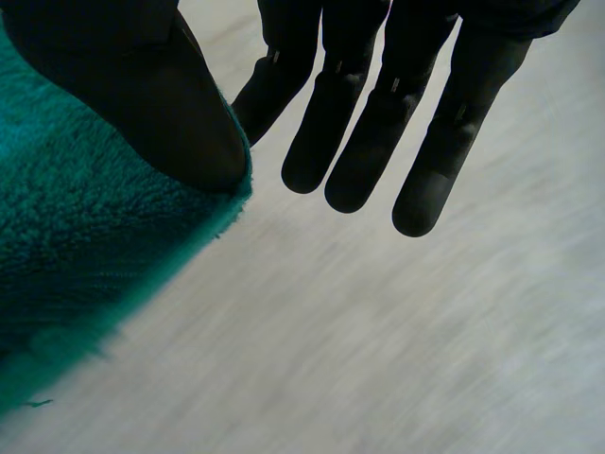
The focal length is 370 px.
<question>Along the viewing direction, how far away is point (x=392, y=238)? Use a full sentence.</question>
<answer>The distance between the lens and point (x=392, y=238) is 10.2 inches.</answer>
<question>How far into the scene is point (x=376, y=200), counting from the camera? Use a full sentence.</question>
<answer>The camera's distance to point (x=376, y=200) comes out to 10.4 inches.</answer>
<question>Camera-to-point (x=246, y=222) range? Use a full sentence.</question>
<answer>Point (x=246, y=222) is at a depth of 9.8 inches.</answer>
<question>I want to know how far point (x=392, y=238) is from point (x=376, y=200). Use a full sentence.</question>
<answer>Point (x=392, y=238) and point (x=376, y=200) are 1.2 inches apart.</answer>
